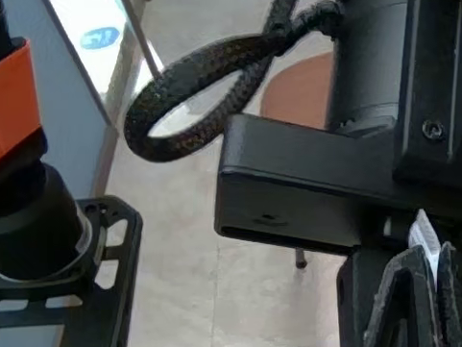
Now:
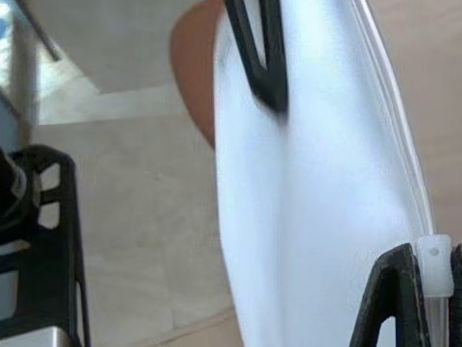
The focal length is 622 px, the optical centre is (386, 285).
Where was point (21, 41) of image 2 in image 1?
[128, 51]
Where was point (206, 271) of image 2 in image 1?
[252, 312]
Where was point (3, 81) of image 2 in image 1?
[102, 87]
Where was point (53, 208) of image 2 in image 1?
[112, 266]
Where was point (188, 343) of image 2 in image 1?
out of view
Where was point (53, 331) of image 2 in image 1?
out of view
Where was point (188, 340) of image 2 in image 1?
out of view
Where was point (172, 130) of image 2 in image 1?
hidden
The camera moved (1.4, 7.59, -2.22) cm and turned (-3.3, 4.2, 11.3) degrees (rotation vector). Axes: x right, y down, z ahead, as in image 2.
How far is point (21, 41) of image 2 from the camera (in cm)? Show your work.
Same point in image 1: (128, 51)
Lens distortion: too large to triangulate
Depth ≈ 180.1 cm
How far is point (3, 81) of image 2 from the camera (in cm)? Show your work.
Same point in image 1: (102, 87)
Lens distortion: too large to triangulate
Depth ≈ 164.3 cm
